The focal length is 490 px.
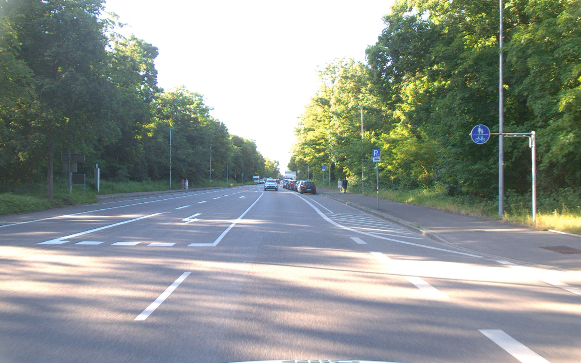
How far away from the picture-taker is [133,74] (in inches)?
2473

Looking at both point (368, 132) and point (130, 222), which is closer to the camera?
point (130, 222)

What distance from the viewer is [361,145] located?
50549mm

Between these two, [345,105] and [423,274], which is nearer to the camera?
[423,274]

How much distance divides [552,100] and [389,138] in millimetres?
26311

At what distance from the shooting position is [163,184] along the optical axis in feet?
231

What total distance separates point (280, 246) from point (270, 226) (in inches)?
192

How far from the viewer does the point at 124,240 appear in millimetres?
12153

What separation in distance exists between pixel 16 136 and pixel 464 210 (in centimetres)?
2276

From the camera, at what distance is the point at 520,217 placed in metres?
16.9

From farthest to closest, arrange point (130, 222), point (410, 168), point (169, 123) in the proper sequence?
point (169, 123), point (410, 168), point (130, 222)

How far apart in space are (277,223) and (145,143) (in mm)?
58931

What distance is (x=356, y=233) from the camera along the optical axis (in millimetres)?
14926

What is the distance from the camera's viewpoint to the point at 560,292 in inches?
274

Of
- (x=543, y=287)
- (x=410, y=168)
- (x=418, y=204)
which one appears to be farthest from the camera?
(x=410, y=168)

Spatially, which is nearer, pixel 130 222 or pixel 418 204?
pixel 130 222

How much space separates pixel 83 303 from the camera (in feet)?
19.8

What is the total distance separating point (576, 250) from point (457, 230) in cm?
471

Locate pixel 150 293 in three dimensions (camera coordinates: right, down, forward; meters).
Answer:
(-1.94, 1.47, 6.56)

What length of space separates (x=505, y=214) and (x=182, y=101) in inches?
2692

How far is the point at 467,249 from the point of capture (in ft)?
39.2

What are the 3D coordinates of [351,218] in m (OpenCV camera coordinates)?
(2.42, 1.63, 21.08)

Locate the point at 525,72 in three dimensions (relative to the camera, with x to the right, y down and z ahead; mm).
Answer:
(9476, -4164, 20131)
